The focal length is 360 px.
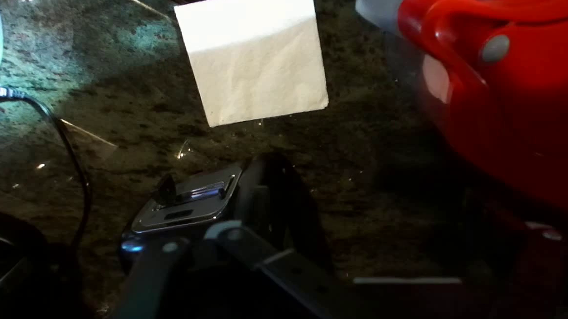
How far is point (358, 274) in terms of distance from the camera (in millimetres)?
604

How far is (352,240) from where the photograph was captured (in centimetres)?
57.1

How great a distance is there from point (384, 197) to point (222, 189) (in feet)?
0.82

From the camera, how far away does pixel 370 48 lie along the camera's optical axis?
0.43 meters

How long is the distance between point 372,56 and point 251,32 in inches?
5.87

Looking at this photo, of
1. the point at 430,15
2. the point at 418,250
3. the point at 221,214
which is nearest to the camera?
the point at 430,15

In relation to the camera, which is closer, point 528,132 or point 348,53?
point 528,132

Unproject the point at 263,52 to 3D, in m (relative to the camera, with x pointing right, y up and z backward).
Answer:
(-0.024, 0.130, -0.437)

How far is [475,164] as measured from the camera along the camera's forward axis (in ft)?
0.74

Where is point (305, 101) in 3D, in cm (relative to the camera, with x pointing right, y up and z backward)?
(2.8, 7.5, -46.3)

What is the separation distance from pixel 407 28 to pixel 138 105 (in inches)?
14.90

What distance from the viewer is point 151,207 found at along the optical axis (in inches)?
17.52

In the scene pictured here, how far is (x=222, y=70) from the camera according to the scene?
449 mm

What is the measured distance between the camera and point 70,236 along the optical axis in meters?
0.58

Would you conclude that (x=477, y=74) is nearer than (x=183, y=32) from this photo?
Yes

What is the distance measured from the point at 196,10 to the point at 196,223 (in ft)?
0.80

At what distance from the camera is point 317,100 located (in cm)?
46.2

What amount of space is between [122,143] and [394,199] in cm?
39.8

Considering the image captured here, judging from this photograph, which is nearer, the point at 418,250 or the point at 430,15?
the point at 430,15

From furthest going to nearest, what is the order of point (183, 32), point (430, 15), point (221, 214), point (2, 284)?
point (2, 284) > point (183, 32) > point (221, 214) > point (430, 15)

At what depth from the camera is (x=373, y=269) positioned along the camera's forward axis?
59.7 cm

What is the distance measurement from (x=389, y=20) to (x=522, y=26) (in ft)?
0.23

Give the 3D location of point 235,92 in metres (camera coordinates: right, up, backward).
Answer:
(-0.061, 0.085, -0.460)
